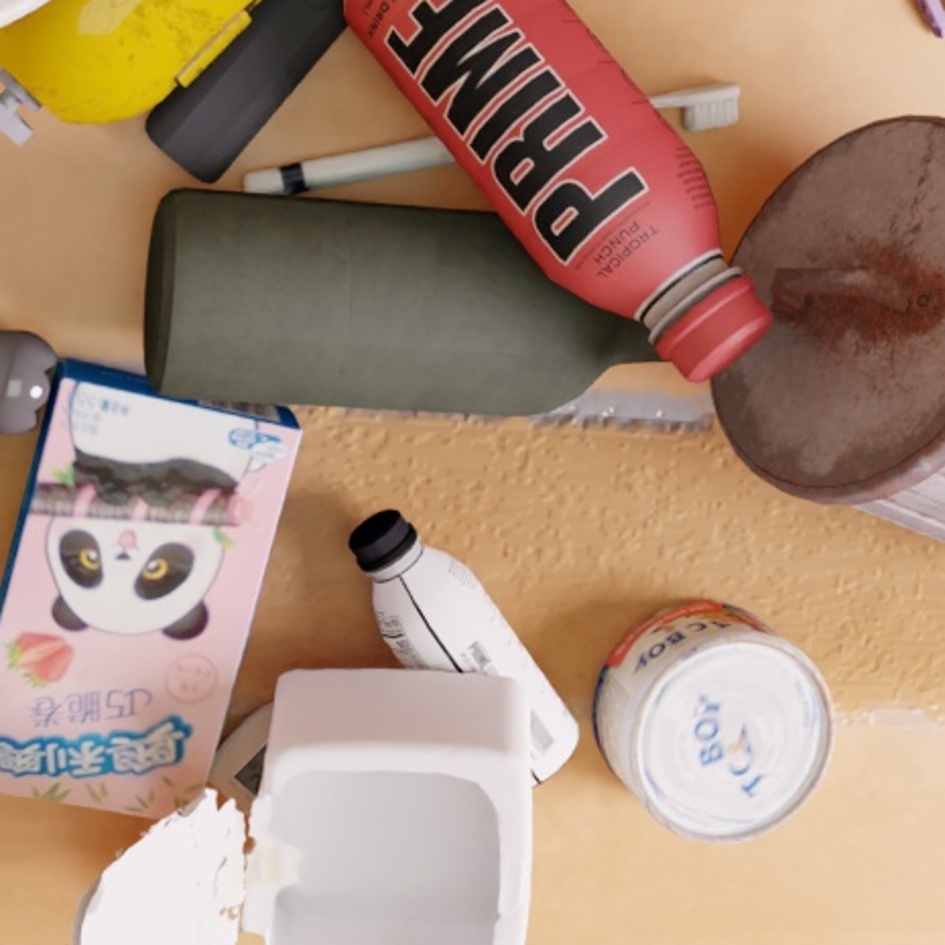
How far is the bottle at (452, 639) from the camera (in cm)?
69.1
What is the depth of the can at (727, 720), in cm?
72.0
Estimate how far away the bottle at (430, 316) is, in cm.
65.0
